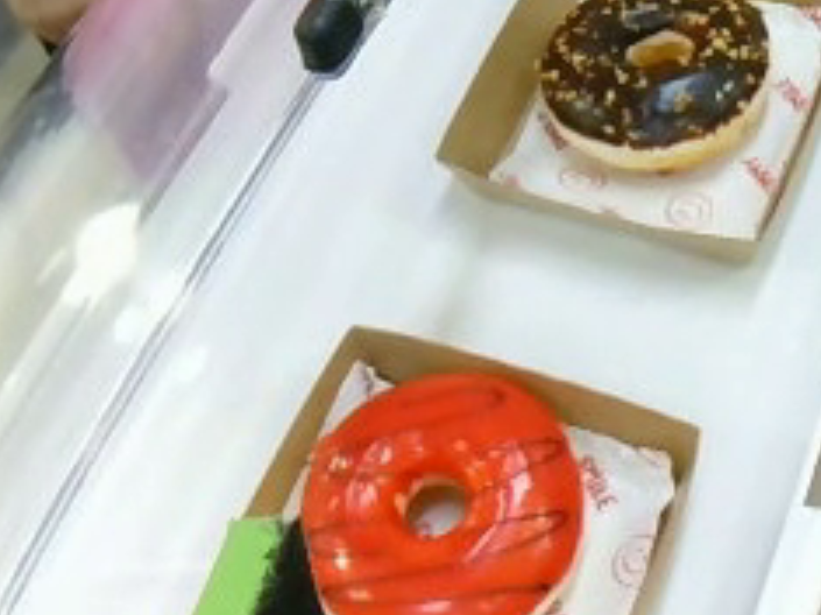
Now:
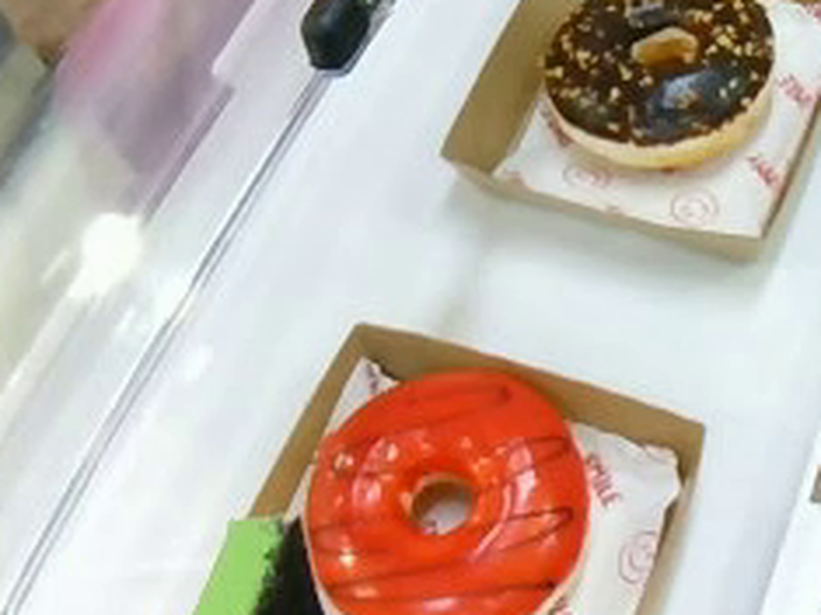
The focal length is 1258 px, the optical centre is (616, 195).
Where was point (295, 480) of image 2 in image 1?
[290, 482]
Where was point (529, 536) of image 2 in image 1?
[523, 539]
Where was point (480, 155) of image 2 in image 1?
[475, 157]
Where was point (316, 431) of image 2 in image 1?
[310, 433]
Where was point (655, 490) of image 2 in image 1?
[649, 493]
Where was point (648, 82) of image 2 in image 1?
[642, 84]
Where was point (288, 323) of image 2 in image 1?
[283, 325]
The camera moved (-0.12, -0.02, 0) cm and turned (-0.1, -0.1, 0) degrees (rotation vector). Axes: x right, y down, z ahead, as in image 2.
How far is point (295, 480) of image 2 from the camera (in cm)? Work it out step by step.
In image 1: (290, 482)
Lens distortion: too large to triangulate
Depth ~ 41.5 cm
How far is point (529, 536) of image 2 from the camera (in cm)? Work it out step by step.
In image 1: (523, 539)
Lens distortion: too large to triangulate
Depth ~ 38.1 cm
